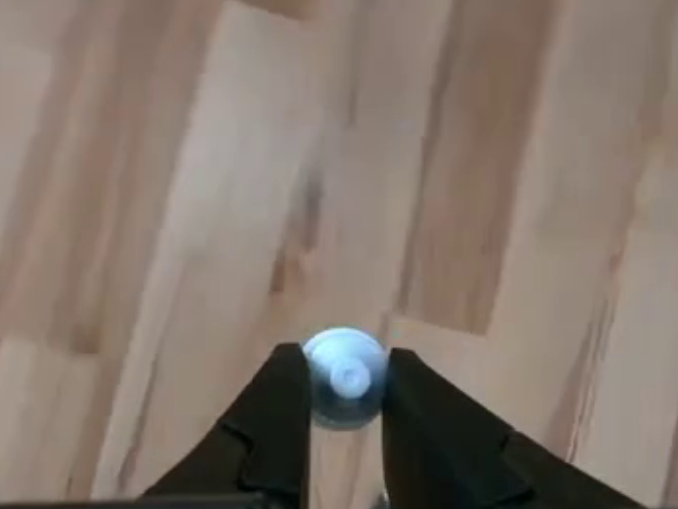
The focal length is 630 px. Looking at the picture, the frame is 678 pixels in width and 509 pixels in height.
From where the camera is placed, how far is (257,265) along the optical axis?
23.6 centimetres

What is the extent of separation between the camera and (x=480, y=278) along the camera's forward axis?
0.252 meters

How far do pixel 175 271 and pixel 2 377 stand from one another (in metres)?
0.071

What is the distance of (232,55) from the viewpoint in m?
0.240

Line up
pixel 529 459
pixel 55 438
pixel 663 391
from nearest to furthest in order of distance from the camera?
pixel 529 459
pixel 55 438
pixel 663 391

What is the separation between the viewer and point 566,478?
6.4 centimetres

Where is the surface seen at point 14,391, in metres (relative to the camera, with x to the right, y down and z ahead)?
(-0.115, 0.049, 0.215)

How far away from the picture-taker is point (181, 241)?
0.757ft

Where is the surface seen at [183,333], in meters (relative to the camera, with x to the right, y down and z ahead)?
(-0.057, 0.029, 0.228)

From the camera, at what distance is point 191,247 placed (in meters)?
0.231

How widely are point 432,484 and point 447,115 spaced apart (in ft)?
0.661

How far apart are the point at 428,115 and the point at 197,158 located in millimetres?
92

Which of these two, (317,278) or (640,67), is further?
(640,67)

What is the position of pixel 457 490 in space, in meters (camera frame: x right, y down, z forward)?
(0.012, 0.024, 0.065)

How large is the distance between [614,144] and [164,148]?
18.3 centimetres

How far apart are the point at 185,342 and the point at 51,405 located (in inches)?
2.05

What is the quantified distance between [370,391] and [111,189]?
0.163m

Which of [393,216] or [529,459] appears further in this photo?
[393,216]

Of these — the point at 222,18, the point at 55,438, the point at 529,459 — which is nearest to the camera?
the point at 529,459

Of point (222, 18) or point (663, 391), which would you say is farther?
point (663, 391)

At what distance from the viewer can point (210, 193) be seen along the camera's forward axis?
0.769 ft

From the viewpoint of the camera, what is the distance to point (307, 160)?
243 mm

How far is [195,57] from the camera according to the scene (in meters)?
0.238
